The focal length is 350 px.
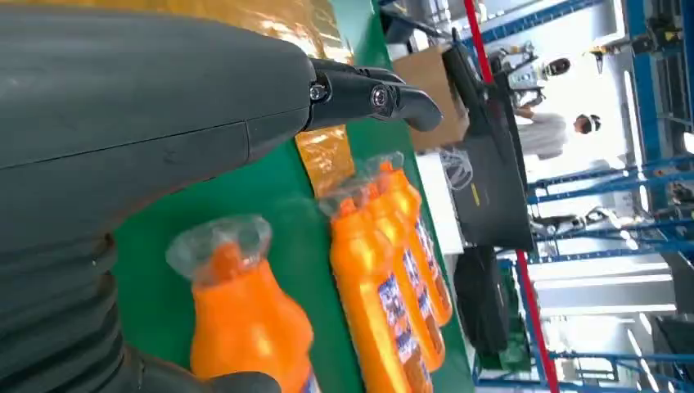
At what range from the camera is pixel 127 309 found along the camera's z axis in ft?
0.704

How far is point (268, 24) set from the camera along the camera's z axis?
0.407 meters

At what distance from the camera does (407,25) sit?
31.04 inches
